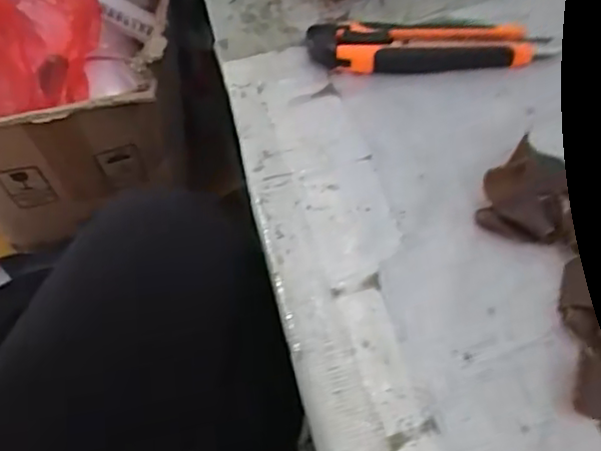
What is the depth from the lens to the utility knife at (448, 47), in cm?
40.6
